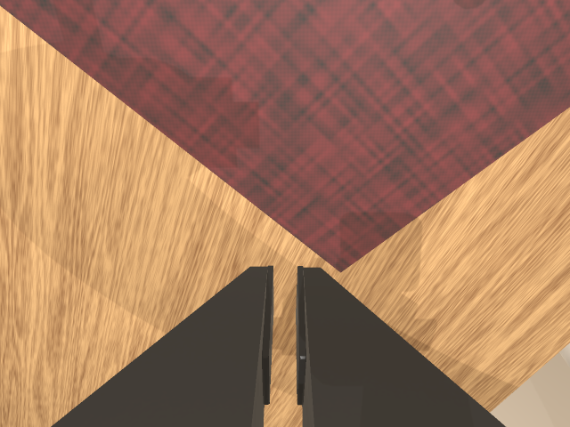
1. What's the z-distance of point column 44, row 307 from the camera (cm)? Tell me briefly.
Approximately 30.3 cm.
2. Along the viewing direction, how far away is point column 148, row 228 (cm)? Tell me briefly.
Approximately 26.4 cm.
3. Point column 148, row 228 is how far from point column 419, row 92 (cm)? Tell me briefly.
Looks like 18.2 cm.
